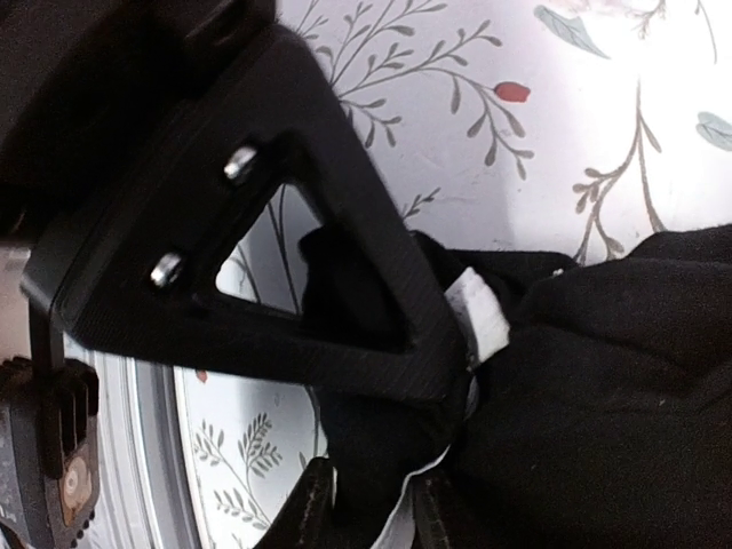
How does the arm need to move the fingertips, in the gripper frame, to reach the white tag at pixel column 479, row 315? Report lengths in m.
right: 0.025, then up: 0.040, then forward: 0.013
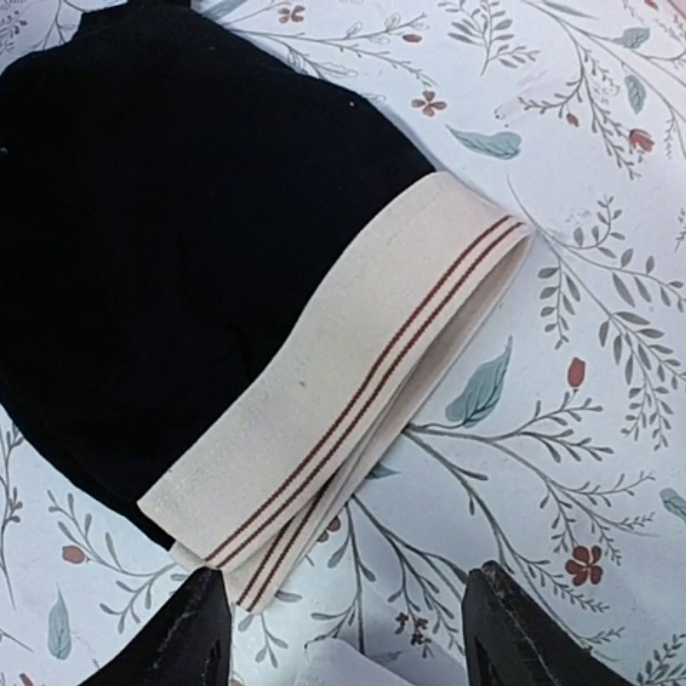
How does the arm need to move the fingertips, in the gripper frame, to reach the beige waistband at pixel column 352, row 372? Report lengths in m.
right: 0.002, then up: 0.020, then forward: 0.059
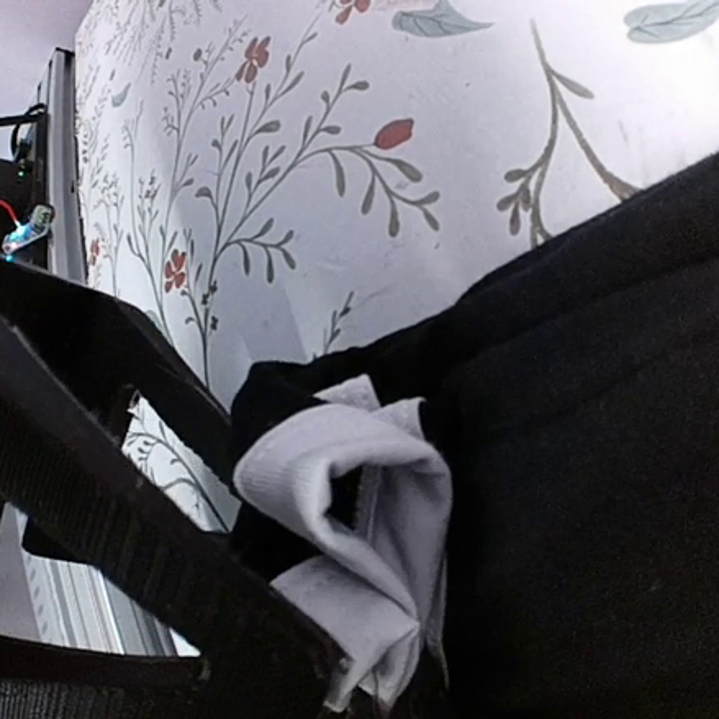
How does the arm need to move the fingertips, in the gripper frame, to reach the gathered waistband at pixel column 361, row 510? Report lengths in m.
left: 0.004, then up: 0.036, then forward: 0.004
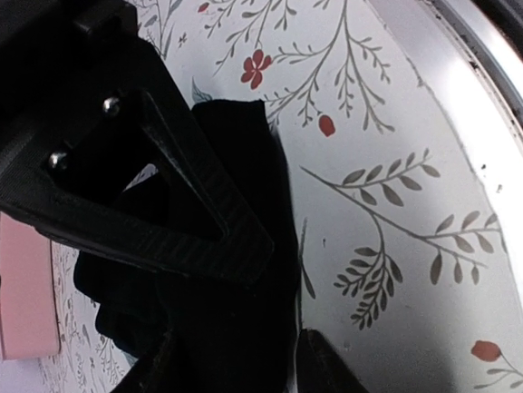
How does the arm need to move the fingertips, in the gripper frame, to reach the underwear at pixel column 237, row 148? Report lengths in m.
left: 0.001, then up: 0.055, then forward: 0.037
